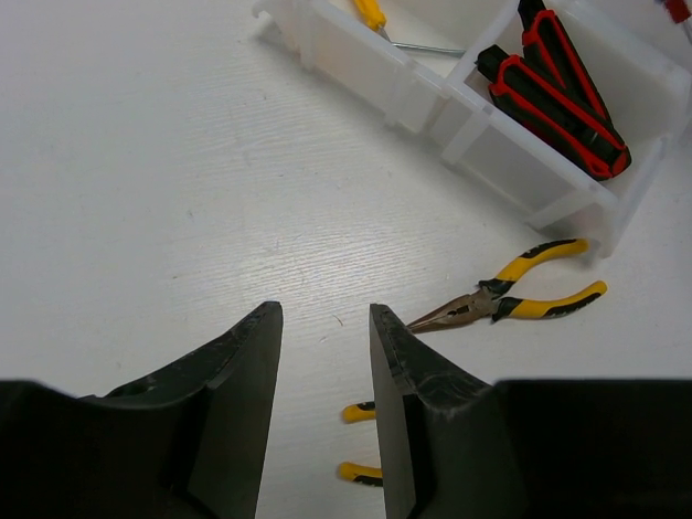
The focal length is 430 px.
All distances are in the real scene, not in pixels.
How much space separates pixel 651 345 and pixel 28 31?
0.587 meters

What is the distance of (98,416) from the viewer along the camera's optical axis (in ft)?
0.142

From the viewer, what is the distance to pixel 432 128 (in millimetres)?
351

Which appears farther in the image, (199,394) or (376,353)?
(376,353)

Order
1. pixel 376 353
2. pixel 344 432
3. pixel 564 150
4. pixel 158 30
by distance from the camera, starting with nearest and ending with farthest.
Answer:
pixel 376 353 → pixel 344 432 → pixel 564 150 → pixel 158 30

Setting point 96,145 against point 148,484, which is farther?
point 96,145

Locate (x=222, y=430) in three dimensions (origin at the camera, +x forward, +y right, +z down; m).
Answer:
(0.081, -0.023, 0.032)

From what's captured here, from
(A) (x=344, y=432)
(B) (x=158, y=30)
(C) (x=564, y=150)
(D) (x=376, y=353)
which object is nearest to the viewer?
(D) (x=376, y=353)

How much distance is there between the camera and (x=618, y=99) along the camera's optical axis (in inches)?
13.67

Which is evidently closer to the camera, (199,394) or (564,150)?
(199,394)

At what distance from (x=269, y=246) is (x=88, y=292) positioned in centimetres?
14.1

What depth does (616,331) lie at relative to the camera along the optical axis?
35.1cm

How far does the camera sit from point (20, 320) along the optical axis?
0.314 meters

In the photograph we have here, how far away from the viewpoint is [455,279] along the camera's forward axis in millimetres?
349

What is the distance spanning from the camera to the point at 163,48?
0.377m

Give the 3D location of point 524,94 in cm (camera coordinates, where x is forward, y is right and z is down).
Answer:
(31.0, 12.7, -11.8)

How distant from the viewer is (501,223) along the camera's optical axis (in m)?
0.364

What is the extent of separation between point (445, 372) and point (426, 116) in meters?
0.289

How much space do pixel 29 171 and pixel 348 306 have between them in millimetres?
277

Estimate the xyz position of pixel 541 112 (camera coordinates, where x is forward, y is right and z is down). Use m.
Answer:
(0.317, 0.143, -0.107)

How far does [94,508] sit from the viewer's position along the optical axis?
46mm

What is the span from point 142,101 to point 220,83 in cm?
6.6

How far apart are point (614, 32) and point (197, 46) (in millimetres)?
334
